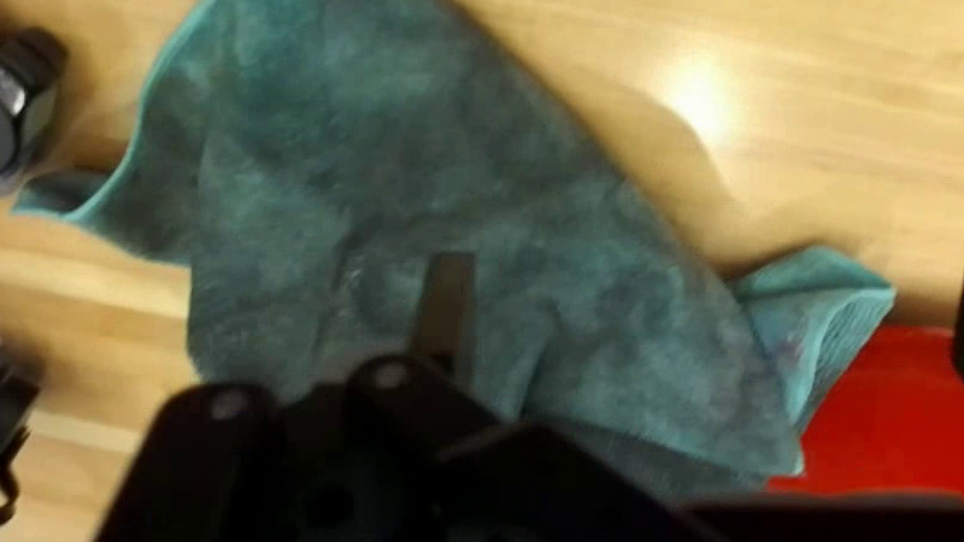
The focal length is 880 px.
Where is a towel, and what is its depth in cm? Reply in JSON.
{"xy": [412, 155], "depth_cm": 32.0}
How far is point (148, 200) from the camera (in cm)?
37.1
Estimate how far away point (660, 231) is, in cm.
30.3
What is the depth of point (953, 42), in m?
0.291
